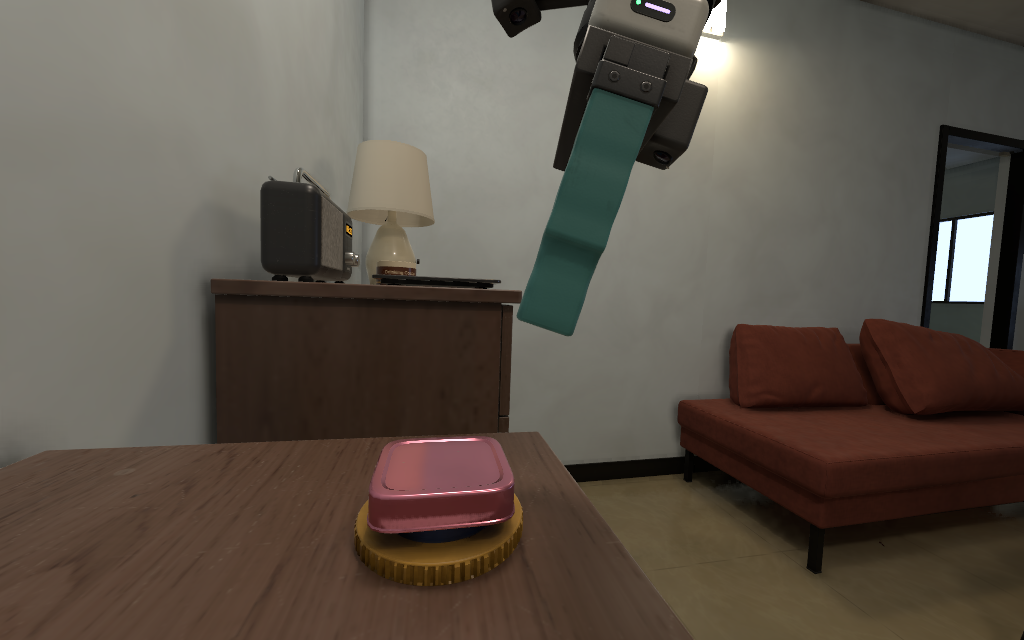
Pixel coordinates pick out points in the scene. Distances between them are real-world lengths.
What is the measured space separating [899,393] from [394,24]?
287.1 centimetres

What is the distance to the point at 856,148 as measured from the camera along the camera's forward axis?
7.220 feet

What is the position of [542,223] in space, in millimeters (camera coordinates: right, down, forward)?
(147, -465, 1801)

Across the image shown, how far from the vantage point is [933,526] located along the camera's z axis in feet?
5.381

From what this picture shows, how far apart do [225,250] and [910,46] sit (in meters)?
3.625

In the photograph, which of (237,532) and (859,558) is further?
(859,558)

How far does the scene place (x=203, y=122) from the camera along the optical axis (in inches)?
20.53

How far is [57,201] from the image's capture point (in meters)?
0.324

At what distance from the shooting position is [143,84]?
0.415 metres

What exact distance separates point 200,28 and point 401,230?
659 millimetres

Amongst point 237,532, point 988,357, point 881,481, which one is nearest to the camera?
point 237,532

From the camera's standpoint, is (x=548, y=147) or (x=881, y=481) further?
(x=548, y=147)

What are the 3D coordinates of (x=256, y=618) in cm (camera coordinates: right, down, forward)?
(-10.7, 12.5, 15.6)

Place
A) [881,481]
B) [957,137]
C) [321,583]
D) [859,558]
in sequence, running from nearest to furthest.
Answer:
[321,583]
[881,481]
[859,558]
[957,137]

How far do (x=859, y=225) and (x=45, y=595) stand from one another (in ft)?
10.398

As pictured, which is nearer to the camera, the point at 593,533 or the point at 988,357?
the point at 593,533

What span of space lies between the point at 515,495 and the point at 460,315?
1.300 ft

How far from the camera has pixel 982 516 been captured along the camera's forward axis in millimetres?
1735

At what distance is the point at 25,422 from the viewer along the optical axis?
0.303 meters

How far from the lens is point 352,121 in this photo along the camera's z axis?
140.5cm

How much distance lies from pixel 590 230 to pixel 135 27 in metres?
0.577

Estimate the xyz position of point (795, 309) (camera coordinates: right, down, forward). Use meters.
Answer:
(1.651, -0.061, 2.177)

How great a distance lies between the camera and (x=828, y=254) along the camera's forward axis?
220.5 centimetres
